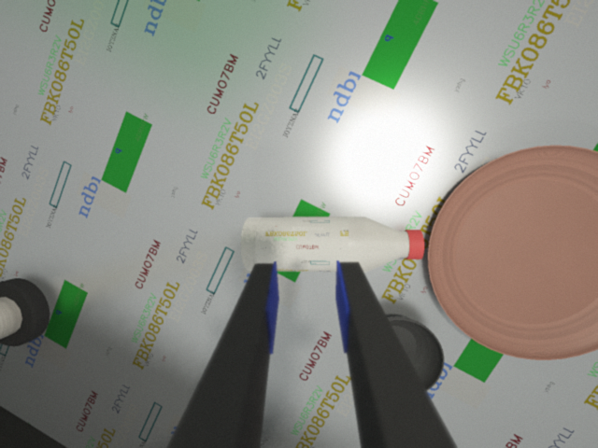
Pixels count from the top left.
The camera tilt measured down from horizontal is 80 degrees.
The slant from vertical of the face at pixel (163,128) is 90 degrees.
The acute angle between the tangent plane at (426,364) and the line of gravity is 43 degrees.
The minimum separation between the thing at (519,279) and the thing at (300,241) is 1.2 cm.
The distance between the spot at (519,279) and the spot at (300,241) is 23.7 cm.
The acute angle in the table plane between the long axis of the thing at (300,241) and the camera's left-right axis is 1 degree.
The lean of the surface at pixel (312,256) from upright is 75 degrees.
